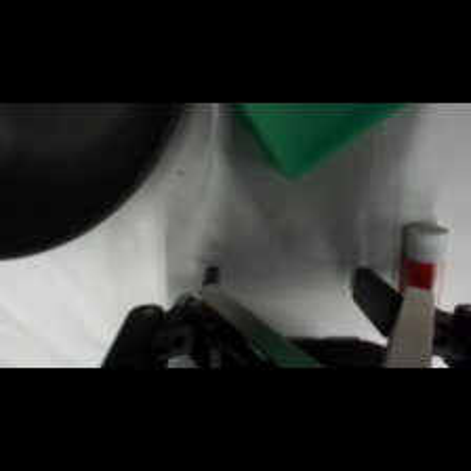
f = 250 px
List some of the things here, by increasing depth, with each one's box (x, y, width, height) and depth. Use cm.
green box: [238, 103, 170, 76], 8.9 cm
black pan: [0, 103, 181, 156], 13.8 cm
red and white bottle: [402, 225, 46, 78], 14.5 cm

